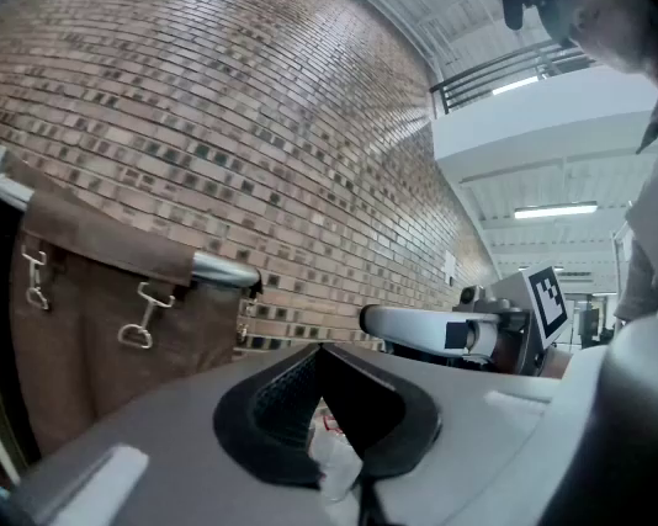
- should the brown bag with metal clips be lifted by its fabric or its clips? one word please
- fabric
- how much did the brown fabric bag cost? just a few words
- can't tell from a photo
- Range to the brick wall at (228, 128)? Give it in feet. Answer in JSON.
- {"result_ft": 1.8}
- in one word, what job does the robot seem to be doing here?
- cleaning
